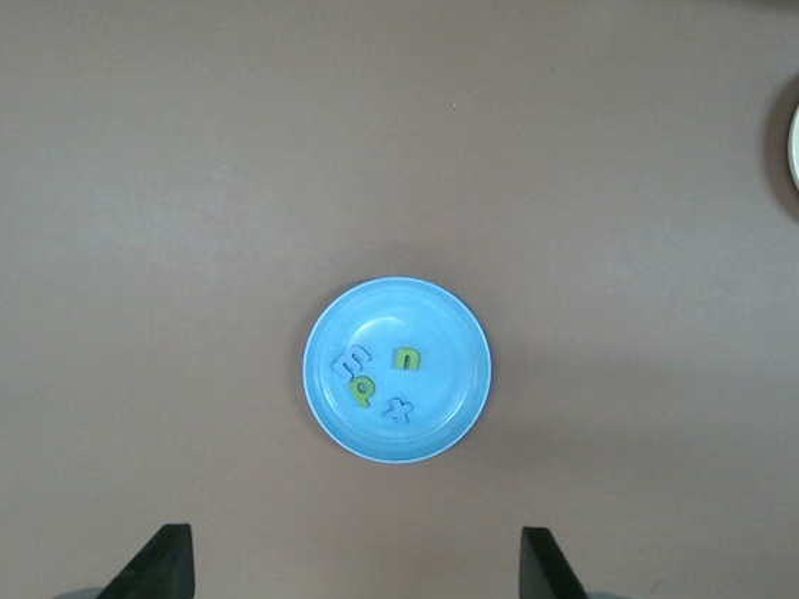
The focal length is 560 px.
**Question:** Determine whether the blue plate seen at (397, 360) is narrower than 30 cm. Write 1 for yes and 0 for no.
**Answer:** 1

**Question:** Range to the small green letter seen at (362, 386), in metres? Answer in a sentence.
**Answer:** In this image, the depth of the small green letter seen at (362, 386) is roughly 0.61 m.

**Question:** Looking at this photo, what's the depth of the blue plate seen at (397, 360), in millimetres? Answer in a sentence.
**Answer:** In this image, the depth of the blue plate seen at (397, 360) is roughly 608 mm.

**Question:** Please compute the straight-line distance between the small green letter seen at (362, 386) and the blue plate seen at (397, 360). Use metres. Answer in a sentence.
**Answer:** Measured in 3D, the distance from the small green letter seen at (362, 386) to the blue plate seen at (397, 360) is 0.05 m.

